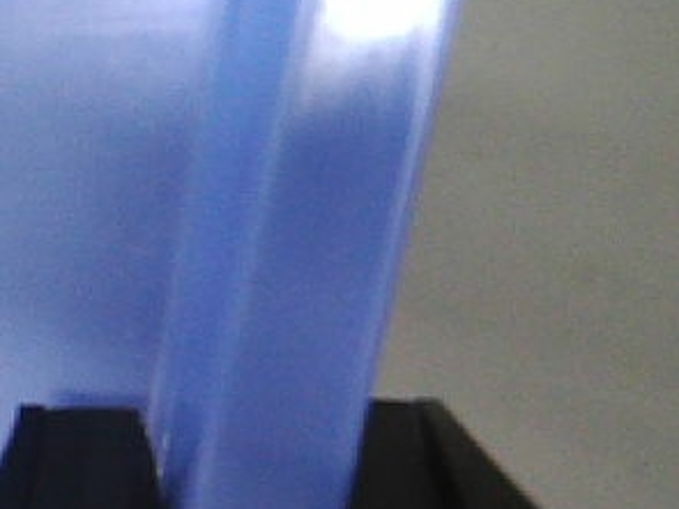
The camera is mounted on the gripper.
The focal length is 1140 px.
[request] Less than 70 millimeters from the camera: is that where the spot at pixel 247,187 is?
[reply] Nope.
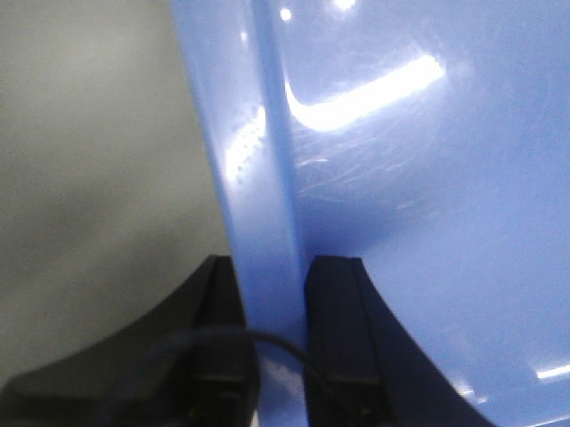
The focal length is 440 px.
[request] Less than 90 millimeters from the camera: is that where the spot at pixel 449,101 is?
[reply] Nope.
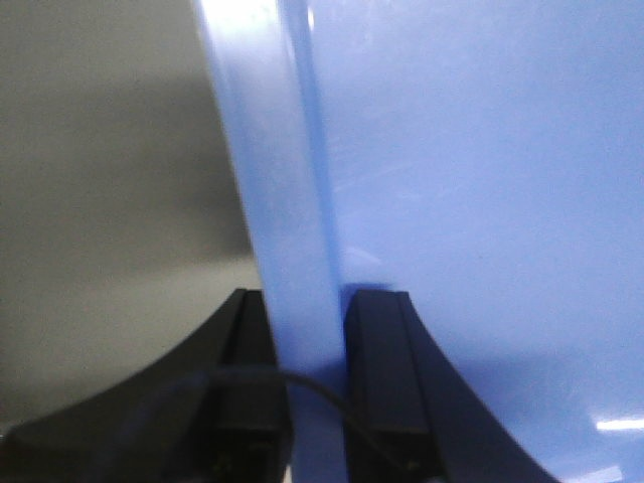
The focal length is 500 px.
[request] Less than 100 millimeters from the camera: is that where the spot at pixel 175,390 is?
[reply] Yep.
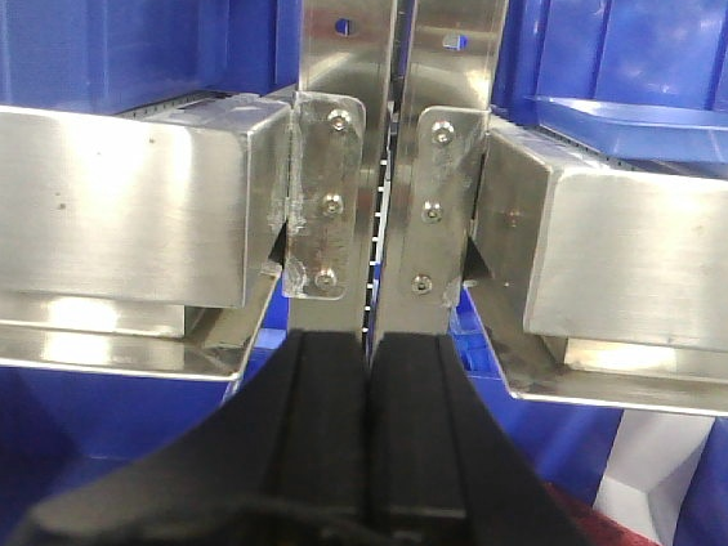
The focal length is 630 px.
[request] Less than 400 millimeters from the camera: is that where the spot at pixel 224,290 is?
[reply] Yep.
